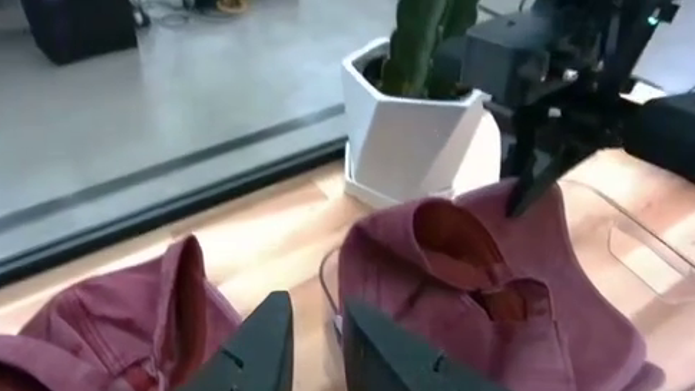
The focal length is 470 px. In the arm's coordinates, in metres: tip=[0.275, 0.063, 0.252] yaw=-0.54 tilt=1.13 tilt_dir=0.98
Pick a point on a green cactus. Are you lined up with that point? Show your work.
Green cactus: at (417, 36)
Where the gripper would land if lowered vertically: below the picture
Error right in the picture ~ 0.114 m
Error up in the picture ~ 0.335 m
Picture right, in the arm's axes = (cos(yaw), sin(yaw)) = (cos(-0.54), sin(-0.54)) = (0.858, -0.514)
Picture up, in the arm's axes = (-sin(yaw), cos(yaw)) = (0.514, 0.858)
Move = error right * picture right + error up * picture up = 0.114 * (0.858, -0.514) + 0.335 * (0.514, 0.858) = (0.270, 0.229) m
Goal = tip + move = (0.275, 0.063) + (0.270, 0.229) = (0.545, 0.292) m
Length of the move = sqrt(0.270**2 + 0.229**2) = 0.354 m
Lined up (within 0.02 m)? 0.354 >= 0.02, so no
